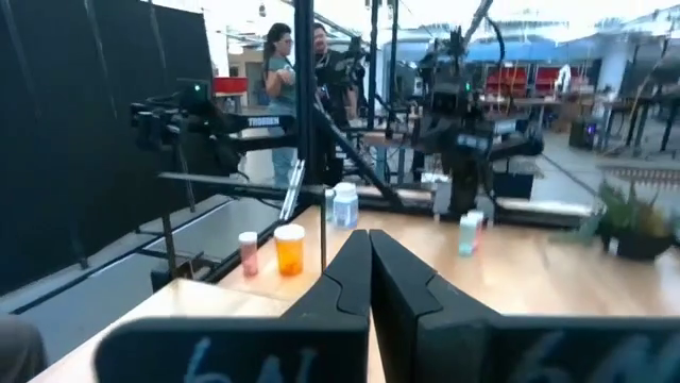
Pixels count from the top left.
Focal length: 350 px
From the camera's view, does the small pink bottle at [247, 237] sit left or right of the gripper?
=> left
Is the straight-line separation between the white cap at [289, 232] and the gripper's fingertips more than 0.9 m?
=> Nope
